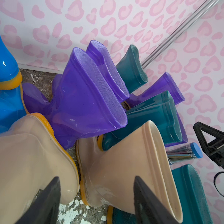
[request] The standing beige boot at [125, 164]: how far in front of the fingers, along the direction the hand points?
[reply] 13.3 cm.
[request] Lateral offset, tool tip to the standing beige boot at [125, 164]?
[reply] Approximately 6.3 cm right.
